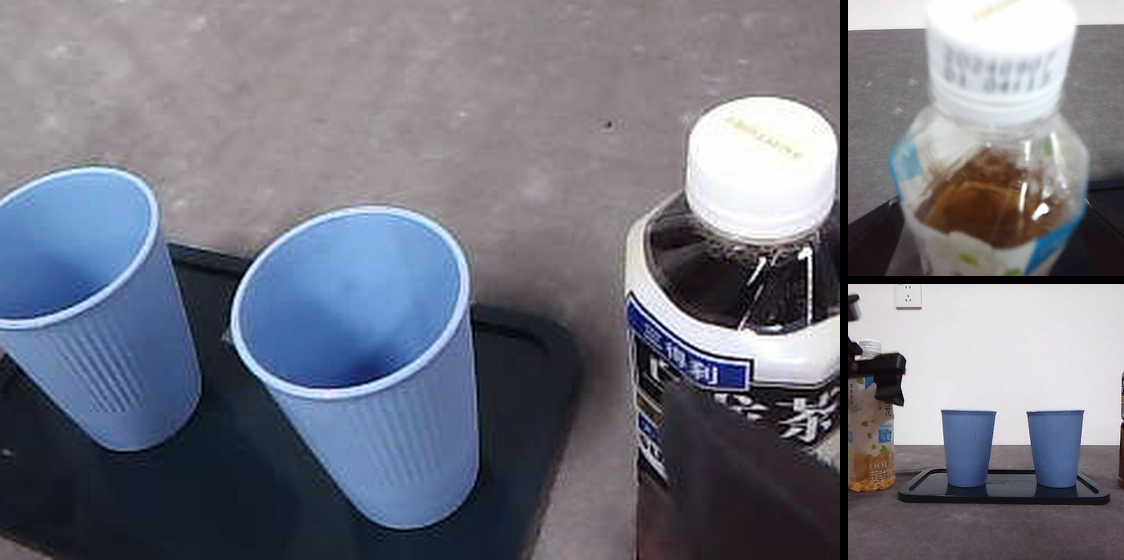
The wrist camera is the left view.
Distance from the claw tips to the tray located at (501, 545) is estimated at 29.2 centimeters.
